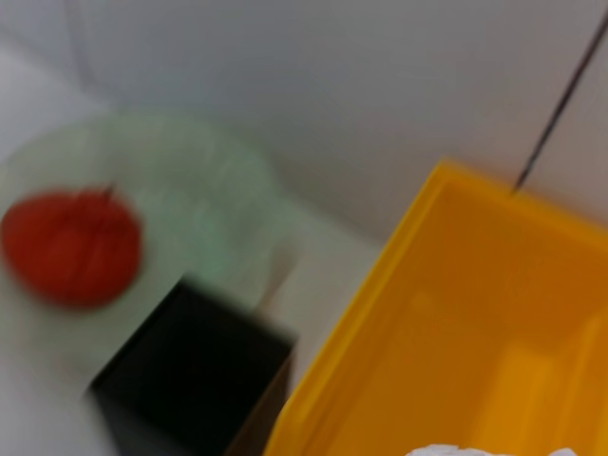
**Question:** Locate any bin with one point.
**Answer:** (428, 361)

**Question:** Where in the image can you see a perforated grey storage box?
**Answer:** Perforated grey storage box not visible

